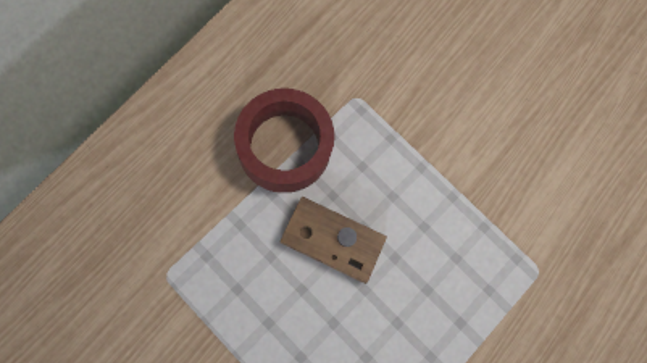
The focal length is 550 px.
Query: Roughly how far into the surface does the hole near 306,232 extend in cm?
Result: 1.2 centimetres
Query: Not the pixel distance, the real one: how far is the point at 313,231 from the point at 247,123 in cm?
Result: 13.4 centimetres
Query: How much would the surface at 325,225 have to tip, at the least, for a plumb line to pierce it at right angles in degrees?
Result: 0 degrees
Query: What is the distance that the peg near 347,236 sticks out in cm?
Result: 0.6 centimetres
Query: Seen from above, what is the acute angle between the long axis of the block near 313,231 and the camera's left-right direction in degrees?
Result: 25 degrees
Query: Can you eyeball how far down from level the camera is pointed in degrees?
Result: 77 degrees
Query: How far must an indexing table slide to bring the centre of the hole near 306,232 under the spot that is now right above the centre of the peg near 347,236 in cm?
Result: 4.3 centimetres
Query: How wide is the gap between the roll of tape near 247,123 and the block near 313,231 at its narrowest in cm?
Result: 1.0 centimetres
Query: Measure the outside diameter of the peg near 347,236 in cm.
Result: 2.0 centimetres
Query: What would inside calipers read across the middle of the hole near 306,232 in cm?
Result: 1.4 centimetres
